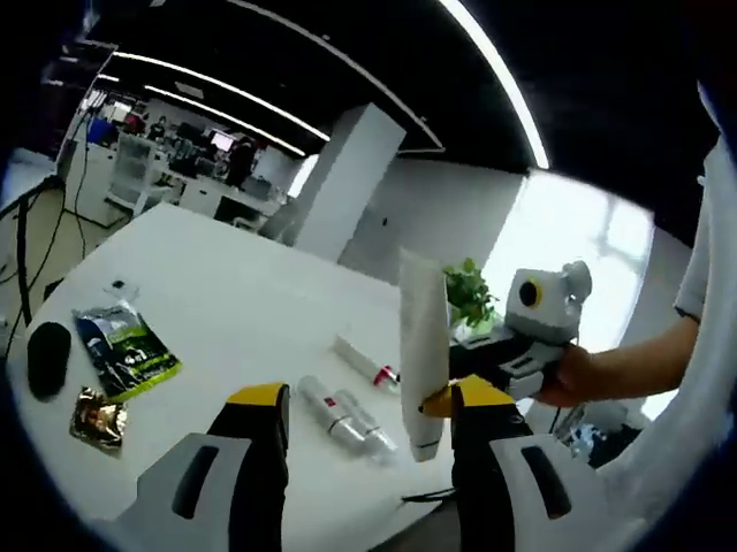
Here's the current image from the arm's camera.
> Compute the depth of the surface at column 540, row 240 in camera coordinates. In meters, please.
2.10 meters
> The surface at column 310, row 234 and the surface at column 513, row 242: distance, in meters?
2.39 meters
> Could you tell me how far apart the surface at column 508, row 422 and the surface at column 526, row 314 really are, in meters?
0.16 meters
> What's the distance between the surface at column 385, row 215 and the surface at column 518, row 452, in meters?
3.73 meters
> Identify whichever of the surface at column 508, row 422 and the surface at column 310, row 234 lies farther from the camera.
the surface at column 310, row 234
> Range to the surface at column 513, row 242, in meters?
2.32 meters
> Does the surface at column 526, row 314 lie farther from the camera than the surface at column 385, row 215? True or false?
false
